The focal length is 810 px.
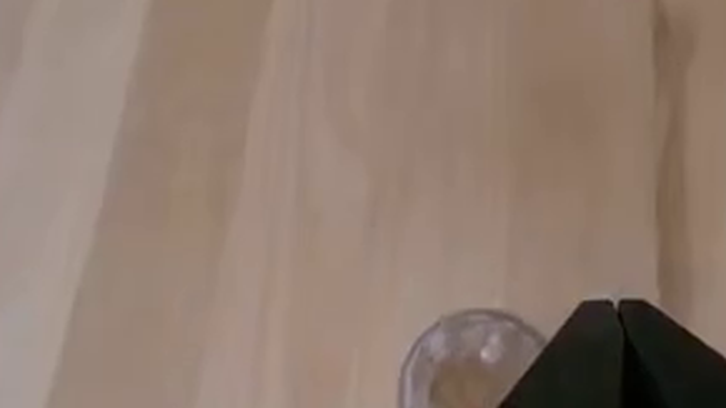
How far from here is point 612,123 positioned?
258 mm

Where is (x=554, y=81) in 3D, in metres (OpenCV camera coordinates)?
(0.065, -0.042, 0.269)

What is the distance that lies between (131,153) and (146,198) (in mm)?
19

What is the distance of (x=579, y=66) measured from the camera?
0.881ft

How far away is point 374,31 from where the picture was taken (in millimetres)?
295

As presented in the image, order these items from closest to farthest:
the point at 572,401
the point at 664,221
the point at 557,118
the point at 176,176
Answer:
the point at 572,401 < the point at 664,221 < the point at 557,118 < the point at 176,176

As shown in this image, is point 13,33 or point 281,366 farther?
point 13,33

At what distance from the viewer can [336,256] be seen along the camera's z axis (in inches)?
10.44

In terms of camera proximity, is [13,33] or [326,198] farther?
[13,33]

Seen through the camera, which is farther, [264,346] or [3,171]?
[3,171]

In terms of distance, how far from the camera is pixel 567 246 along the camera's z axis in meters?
0.246

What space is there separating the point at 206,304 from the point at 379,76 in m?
0.095

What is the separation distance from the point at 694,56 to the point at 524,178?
7.3 cm

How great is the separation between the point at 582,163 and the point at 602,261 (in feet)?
0.111

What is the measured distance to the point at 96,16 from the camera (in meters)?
0.329

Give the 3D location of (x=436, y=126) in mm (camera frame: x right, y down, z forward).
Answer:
(26, -26, 274)

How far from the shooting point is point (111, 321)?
10.91 inches

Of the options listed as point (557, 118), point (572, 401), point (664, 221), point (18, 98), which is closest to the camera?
point (572, 401)

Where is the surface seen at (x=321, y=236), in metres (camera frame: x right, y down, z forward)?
(-0.012, 0.010, 0.269)

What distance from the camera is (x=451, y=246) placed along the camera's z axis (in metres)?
0.256

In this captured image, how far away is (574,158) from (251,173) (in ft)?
0.355

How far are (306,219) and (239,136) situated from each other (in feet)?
0.135

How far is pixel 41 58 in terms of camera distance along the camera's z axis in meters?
0.327
